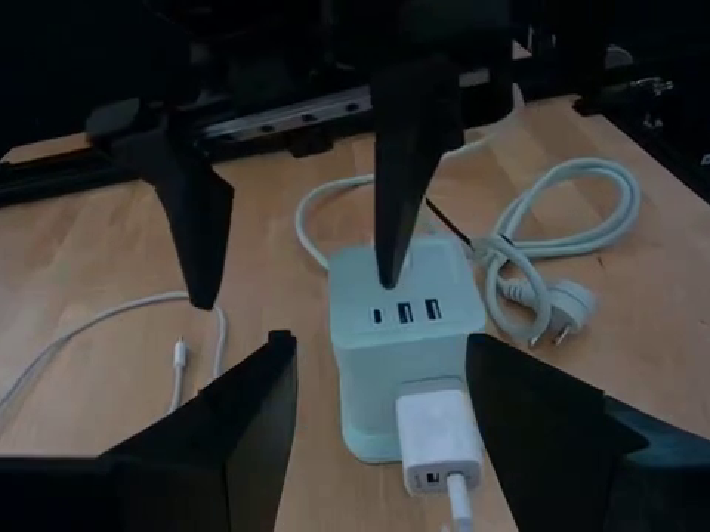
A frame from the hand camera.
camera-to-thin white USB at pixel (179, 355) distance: 12.8 inches
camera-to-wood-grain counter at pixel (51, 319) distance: 15.0 inches
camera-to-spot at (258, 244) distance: 16.2 inches
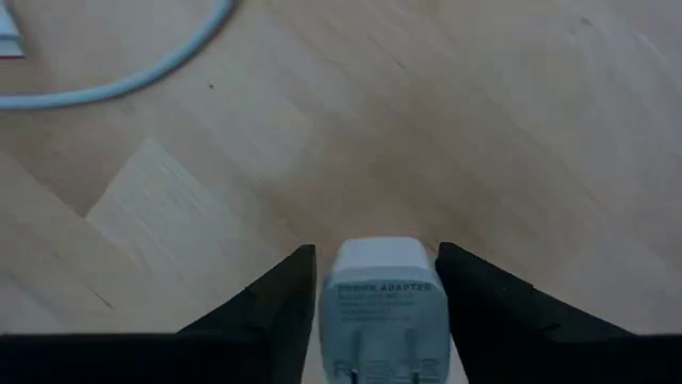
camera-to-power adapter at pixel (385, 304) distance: 3.2 inches
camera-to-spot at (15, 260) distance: 5.4 inches
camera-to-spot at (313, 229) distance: 4.7 inches
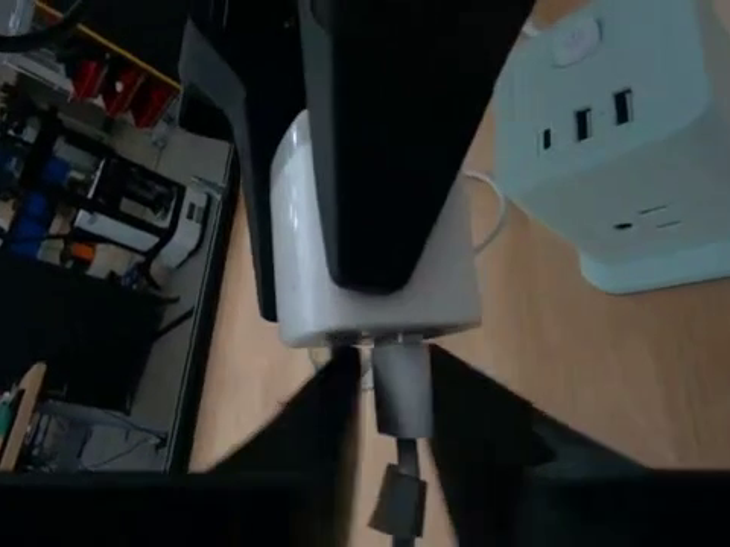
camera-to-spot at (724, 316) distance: 7.4 inches
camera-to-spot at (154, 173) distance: 135.6 inches
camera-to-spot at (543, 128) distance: 6.6 inches
